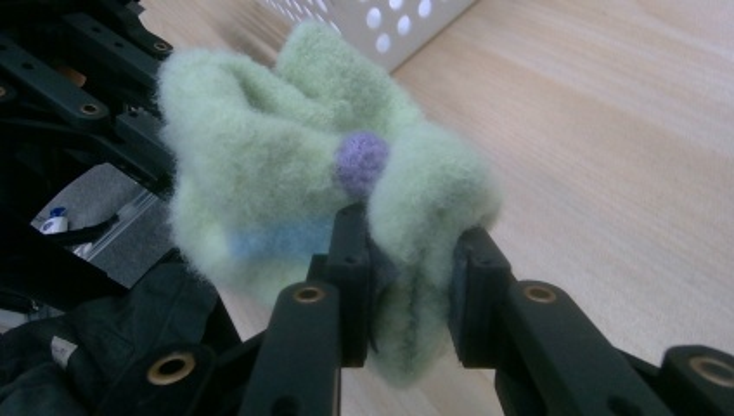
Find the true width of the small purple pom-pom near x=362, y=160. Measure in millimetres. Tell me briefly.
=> About 10 mm across.
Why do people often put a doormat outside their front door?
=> They put it there so people can wipe dirt off their shoes before coming inside.
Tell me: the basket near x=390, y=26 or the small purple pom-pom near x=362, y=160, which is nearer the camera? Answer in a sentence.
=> It's the small purple pom-pom.
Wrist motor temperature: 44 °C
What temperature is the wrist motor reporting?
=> The wrist motor is reporting 44 °C.
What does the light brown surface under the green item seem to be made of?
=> It seems to be made of wood or a wood-look laminate.
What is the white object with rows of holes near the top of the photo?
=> A plastic basket
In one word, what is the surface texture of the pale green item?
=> Fuzzy
